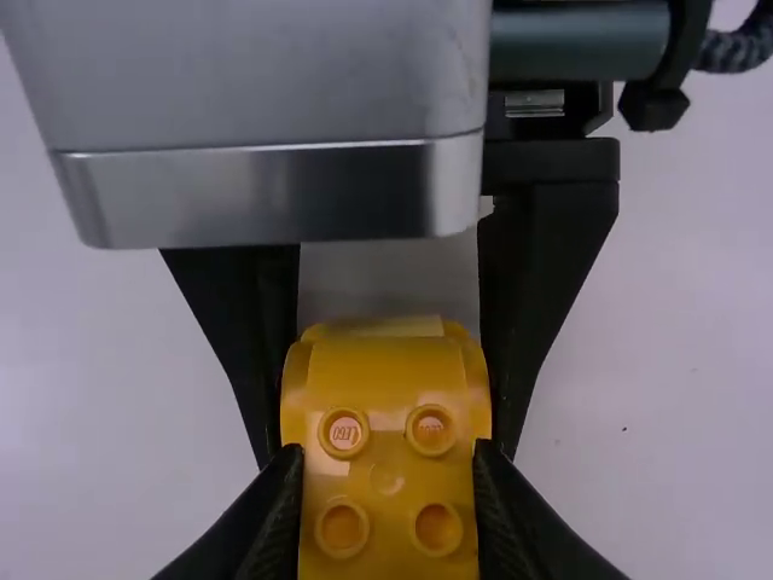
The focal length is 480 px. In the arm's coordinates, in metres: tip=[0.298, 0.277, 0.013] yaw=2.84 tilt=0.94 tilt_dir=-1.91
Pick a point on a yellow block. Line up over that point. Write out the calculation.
Yellow block: at (388, 404)
Going straight down, the gripper lands at: (391, 469)
Error right in the picture ≈ 0.000 m
Error up in the picture ≈ 0.011 m
Picture right, in the arm's axes = (cos(yaw), sin(yaw)) = (cos(2.84), sin(2.84)) = (-0.955, 0.297)
Picture up, in the arm's axes = (-sin(yaw), cos(yaw)) = (-0.297, -0.955)
Move = error right × picture right + error up × picture up = 0.000 × (-0.955, 0.297) + 0.011 × (-0.297, -0.955) = (-0.003, -0.011) m
Target = tip + move = (0.298, 0.277) + (-0.003, -0.011) = (0.295, 0.266) m
Length of the move = √((-0.003)² + (-0.011)²) = 0.011 m
Lined up already (within 0.02 m)? 0.011 < 0.02, so yes
